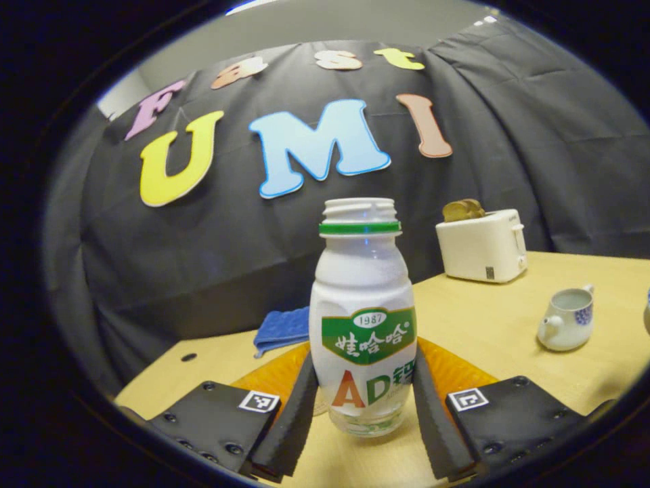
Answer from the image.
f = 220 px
Behind the white toaster at (482, 247), at a greater camera distance, sits the spot at (230, 207), by 13.7 cm.
The distance between the lens and the spot at (443, 212) is 49.8 cm.
The spot at (335, 110) appears at a camera distance of 51.8 cm.
As far as I can tell, the spot at (284, 226) is 53.0 cm from the camera.
From the viewpoint of this photo, the spot at (464, 154) is 56.2 cm away.
